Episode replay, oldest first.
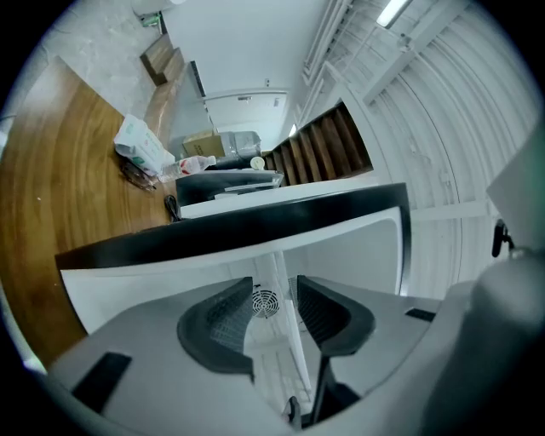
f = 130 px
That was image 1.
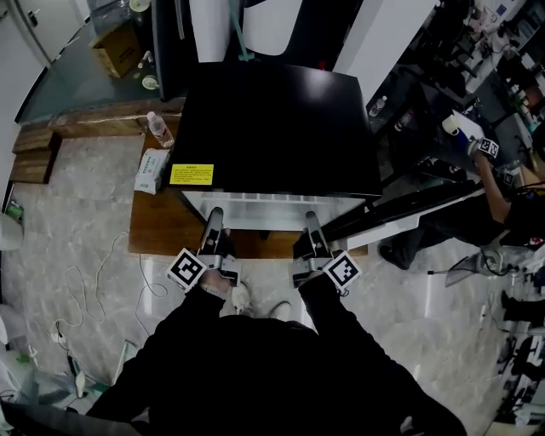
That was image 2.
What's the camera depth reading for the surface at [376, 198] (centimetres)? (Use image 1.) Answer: Somewhere near 9.2 centimetres.
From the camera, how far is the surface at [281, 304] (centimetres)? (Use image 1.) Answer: The surface at [281, 304] sits about 28.1 centimetres away.
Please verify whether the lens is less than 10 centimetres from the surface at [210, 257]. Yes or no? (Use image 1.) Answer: yes
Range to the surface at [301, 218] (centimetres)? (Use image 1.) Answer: About 8.0 centimetres from the camera.
